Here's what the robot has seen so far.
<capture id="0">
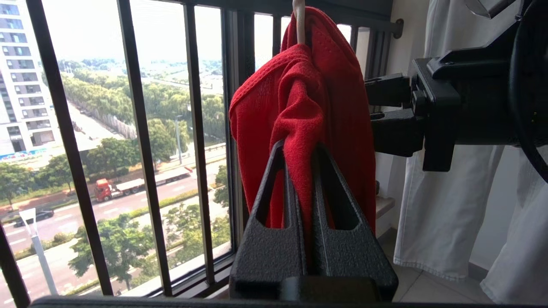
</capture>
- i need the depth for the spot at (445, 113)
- 0.192 metres
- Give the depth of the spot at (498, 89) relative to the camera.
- 0.194 metres
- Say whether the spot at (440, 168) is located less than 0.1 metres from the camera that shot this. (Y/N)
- N
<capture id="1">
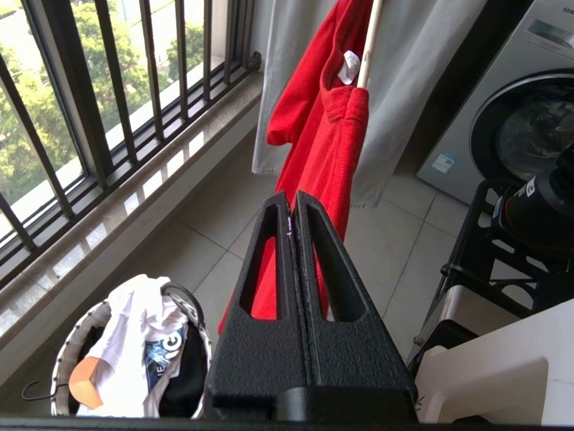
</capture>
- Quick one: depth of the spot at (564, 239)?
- 0.554 metres
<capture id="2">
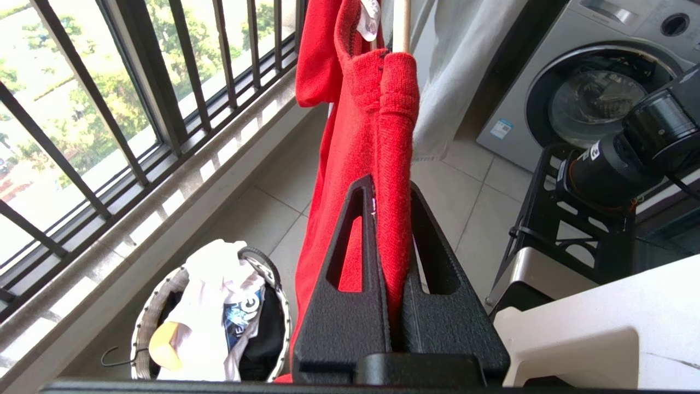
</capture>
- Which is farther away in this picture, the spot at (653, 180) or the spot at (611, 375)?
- The spot at (653, 180)
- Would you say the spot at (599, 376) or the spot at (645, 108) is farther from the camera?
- The spot at (645, 108)
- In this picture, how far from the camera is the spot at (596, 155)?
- 0.490 metres
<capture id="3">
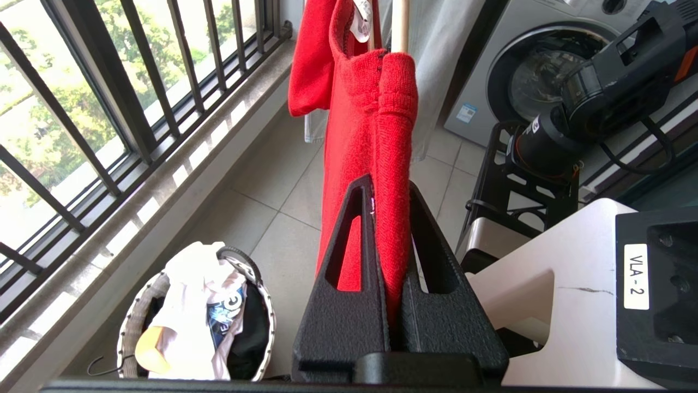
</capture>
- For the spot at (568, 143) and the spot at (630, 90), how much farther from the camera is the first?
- 0.095 metres
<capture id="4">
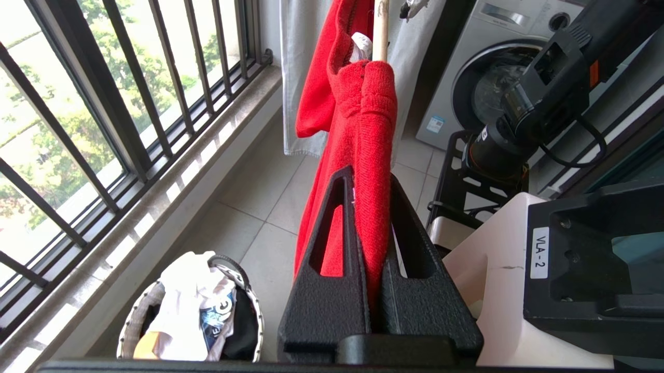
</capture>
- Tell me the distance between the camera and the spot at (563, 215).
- 0.243 metres
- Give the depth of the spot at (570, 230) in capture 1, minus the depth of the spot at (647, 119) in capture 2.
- 0.117 metres
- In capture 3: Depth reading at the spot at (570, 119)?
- 0.467 metres
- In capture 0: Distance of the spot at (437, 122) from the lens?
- 0.196 metres
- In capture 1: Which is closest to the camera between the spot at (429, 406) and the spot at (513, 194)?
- The spot at (429, 406)
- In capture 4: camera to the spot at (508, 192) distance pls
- 0.606 metres
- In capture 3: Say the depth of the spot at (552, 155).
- 0.527 metres
